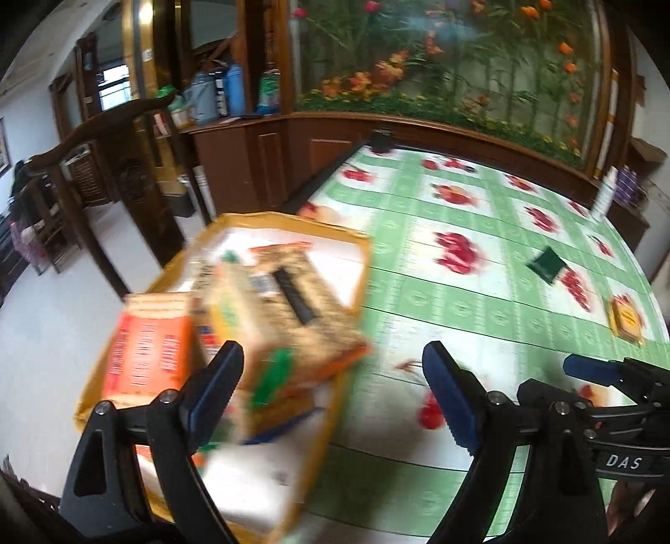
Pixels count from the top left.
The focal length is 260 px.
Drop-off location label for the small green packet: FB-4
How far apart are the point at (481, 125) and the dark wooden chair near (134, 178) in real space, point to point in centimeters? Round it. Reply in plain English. In the real scene, the point at (481, 125) and the dark wooden chair near (134, 178) are separated by 142cm, point to point.
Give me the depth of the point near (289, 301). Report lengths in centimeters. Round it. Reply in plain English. In this image, the depth of the point near (289, 301) is roughly 17cm.
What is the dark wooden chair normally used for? Sitting on
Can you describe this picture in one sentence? Black gripper jaws reach over a table with a green and white fruit-patterned cover, next to a yellow-edged box of packaged goods, in a room with dark wooden furniture.
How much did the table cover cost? The photo can't tell me what the table cover cost.
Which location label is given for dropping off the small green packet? FB-4
